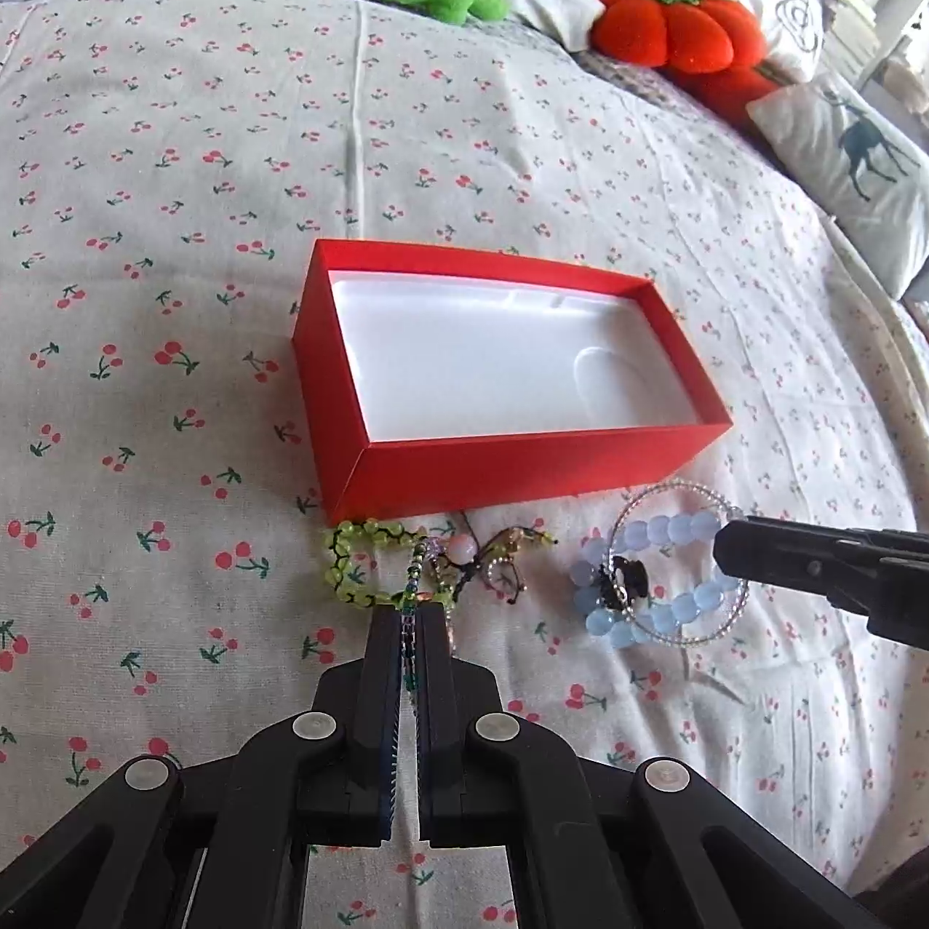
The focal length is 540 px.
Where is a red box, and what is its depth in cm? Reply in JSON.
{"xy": [449, 378], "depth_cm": 20.3}
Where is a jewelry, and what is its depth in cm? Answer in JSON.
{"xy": [631, 625], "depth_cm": 19.3}
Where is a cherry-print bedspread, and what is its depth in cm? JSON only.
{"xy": [85, 195], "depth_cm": 22.7}
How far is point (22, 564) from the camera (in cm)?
15.0
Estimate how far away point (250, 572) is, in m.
0.181
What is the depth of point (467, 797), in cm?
6.5
